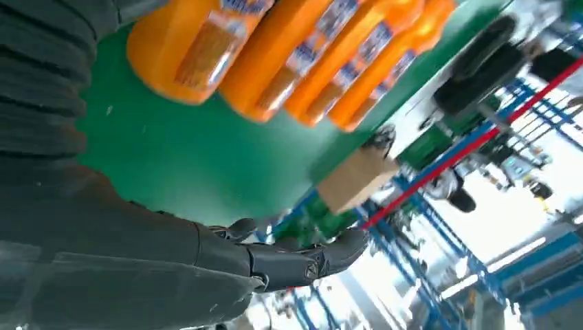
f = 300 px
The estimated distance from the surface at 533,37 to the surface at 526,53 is 27.2cm.
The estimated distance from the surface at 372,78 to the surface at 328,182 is 51.1cm.
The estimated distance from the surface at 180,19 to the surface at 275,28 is 10.8cm.
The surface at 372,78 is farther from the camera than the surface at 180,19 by 27.2cm.
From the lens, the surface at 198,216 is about 66.0cm away.
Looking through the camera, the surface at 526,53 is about 86.4cm away.
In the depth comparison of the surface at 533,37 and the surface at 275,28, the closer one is the surface at 275,28.
